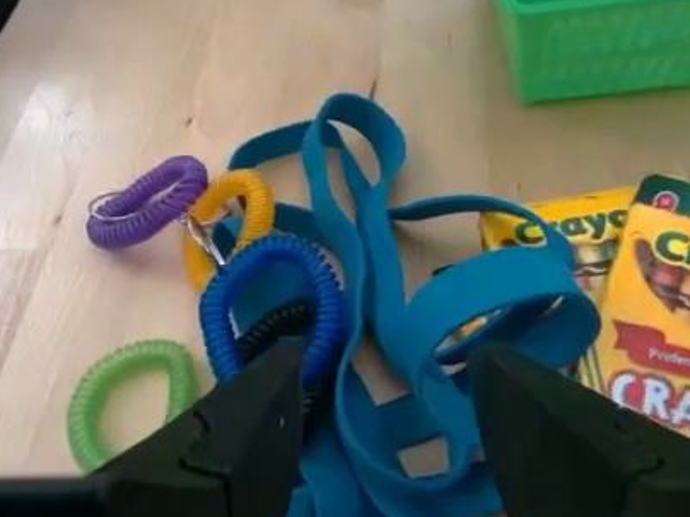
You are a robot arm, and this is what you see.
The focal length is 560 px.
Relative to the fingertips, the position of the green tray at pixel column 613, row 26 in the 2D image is higher.
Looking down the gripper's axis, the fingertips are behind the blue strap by 1.3 inches.
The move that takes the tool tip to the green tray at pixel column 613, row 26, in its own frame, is 3.5 inches right, 2.7 inches up and 4.9 inches forward.
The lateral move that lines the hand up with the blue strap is 0.2 inches left.
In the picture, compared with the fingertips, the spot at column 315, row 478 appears lower.
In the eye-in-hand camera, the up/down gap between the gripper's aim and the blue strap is 2.5 inches down.
